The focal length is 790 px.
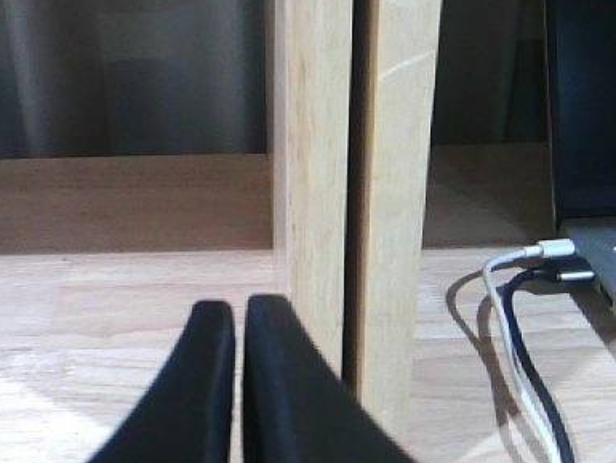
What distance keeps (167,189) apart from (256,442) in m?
0.42

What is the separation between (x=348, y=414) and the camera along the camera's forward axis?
8.6 centimetres

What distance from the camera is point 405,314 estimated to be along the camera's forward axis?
258mm

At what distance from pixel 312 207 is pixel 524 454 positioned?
0.508 feet

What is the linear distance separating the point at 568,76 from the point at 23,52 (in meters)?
0.38

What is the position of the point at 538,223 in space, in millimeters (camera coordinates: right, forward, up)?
(132, 471, 5)

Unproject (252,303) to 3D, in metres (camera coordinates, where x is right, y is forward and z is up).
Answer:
(-0.008, 0.115, -0.010)

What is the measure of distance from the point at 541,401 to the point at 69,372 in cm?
19.9

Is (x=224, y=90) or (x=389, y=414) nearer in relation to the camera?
(x=389, y=414)

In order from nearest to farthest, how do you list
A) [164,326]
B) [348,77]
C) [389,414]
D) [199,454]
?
[199,454], [348,77], [389,414], [164,326]

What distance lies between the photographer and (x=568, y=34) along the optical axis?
0.44m

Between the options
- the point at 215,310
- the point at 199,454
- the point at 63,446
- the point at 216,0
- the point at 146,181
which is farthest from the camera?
the point at 216,0

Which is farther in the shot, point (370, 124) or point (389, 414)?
point (389, 414)

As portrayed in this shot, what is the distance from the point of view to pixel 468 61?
1.888ft

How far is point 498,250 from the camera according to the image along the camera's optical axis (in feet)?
1.46

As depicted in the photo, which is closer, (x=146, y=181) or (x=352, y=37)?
(x=352, y=37)

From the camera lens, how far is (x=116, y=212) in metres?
0.47

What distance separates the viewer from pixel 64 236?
44.6 centimetres

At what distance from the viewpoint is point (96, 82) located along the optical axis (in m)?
0.58

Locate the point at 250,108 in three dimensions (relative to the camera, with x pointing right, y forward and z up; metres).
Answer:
(-0.044, 0.596, 0.094)

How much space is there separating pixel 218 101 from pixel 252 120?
3.0cm

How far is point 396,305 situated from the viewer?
255 millimetres

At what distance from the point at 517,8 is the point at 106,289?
34.5cm
